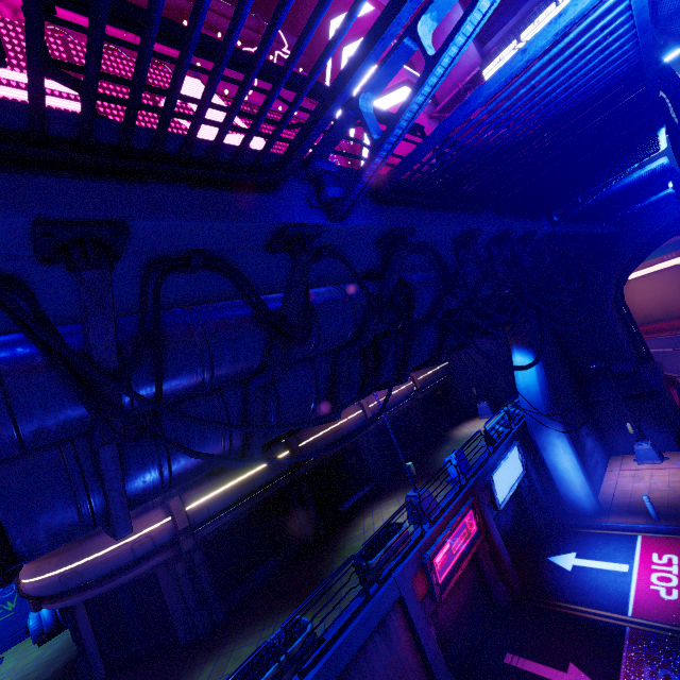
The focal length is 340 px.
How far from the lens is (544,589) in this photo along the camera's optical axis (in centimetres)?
1359

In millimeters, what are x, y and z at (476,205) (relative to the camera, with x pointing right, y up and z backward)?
(2064, 2032, -5141)

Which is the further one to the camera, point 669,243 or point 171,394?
point 669,243

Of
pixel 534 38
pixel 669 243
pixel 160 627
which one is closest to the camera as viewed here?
pixel 534 38

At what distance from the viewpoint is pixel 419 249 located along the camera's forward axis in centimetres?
506

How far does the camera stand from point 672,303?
41625 mm

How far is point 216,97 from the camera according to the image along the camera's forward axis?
18297 millimetres

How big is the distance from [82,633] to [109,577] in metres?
3.23

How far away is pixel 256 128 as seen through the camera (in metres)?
2.06

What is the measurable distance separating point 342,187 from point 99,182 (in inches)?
81.3

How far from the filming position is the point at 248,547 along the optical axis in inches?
547

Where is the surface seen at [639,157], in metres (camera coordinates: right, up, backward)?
(5.60, 3.41, -6.37)

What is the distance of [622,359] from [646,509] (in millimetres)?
8154

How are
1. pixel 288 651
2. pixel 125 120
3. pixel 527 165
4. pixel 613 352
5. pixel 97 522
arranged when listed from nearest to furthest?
pixel 125 120
pixel 97 522
pixel 527 165
pixel 288 651
pixel 613 352

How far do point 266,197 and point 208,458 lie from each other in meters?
1.99

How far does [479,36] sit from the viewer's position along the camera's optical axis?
80.0ft

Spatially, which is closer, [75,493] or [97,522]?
[75,493]

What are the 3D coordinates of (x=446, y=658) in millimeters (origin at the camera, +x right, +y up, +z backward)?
(3580, -10668, -11398)

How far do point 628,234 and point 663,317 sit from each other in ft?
118

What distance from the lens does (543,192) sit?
610 cm

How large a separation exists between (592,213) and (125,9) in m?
12.2

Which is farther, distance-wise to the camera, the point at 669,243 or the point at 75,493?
the point at 669,243

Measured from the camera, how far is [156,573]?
38.9 ft
